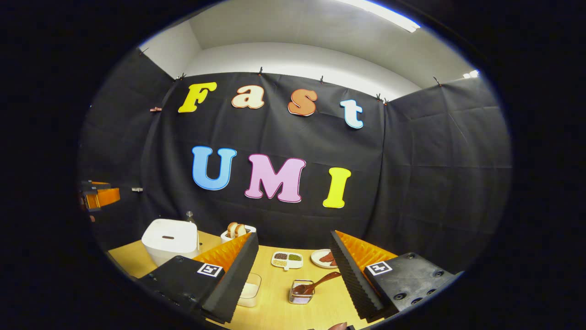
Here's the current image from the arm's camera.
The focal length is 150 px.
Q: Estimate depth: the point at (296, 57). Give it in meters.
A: Estimated at 1.101 m.
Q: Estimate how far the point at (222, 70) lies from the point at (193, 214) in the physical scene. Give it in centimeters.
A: About 133.7 cm, straight-line.
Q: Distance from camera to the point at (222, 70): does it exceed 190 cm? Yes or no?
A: No
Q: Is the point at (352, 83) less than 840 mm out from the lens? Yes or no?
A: No
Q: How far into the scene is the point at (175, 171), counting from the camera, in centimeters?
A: Close to 77.0 cm.
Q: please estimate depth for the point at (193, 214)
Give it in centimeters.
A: Depth: 80.5 cm.
